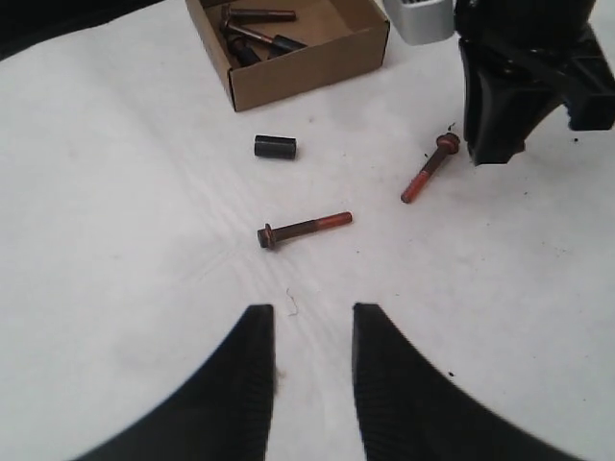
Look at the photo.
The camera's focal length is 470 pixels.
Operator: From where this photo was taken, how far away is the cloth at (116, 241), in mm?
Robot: Roughly 359 mm.
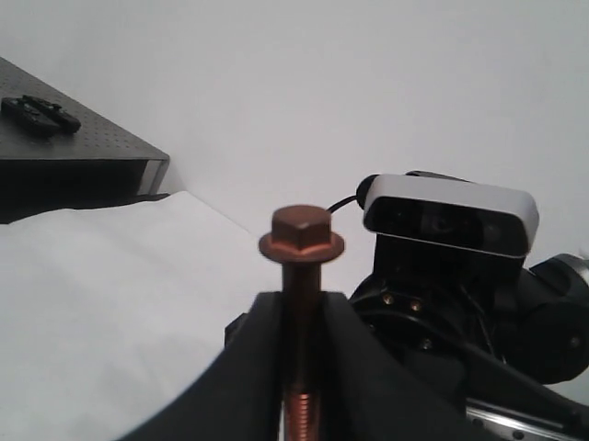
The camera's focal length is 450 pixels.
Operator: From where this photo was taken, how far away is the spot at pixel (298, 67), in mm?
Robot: Roughly 763 mm.
